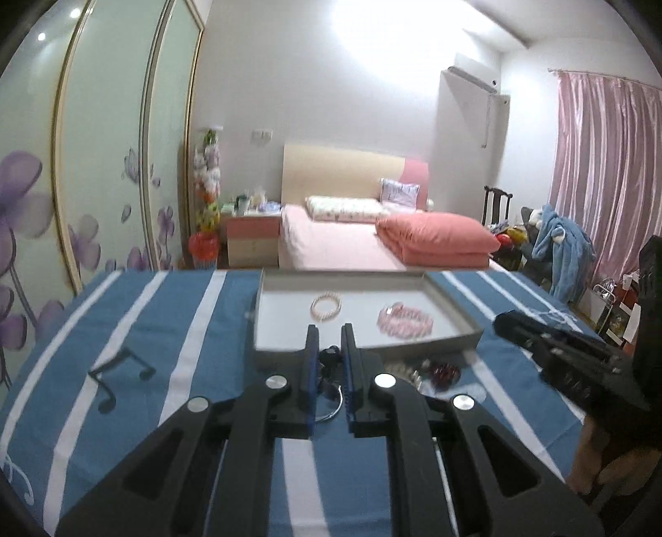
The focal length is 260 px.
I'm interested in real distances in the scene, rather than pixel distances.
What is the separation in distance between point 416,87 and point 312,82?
3.563 feet

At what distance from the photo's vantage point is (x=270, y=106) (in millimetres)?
1876

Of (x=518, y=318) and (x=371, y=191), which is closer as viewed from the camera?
(x=518, y=318)

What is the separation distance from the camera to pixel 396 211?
2.16 m

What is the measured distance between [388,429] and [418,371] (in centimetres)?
27.0

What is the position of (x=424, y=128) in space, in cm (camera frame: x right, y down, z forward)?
(97.7, -147.1, 227.0)

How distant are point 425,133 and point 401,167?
1.716 ft

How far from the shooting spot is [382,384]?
73 mm

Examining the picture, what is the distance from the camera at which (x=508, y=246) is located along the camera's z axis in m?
2.06

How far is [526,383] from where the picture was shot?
10.55 inches

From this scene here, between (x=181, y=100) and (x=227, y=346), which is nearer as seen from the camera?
(x=227, y=346)

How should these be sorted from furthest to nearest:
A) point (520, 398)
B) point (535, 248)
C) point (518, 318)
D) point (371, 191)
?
1. point (371, 191)
2. point (535, 248)
3. point (520, 398)
4. point (518, 318)

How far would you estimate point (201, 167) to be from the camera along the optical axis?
1.78 metres

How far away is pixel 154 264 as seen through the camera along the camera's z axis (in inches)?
54.15

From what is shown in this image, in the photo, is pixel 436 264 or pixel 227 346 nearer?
pixel 227 346

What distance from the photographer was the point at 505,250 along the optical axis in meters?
2.11

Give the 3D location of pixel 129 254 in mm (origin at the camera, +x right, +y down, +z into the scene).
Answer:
(-1088, -75, 1064)

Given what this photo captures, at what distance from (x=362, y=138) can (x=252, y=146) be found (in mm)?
1021

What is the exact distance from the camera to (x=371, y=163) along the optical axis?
88.84 inches

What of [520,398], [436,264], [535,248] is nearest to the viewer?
[520,398]

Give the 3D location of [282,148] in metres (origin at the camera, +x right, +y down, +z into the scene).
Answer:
(-0.430, -1.069, 2.074)

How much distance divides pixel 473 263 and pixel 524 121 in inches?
90.85

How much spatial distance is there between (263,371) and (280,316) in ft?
0.37
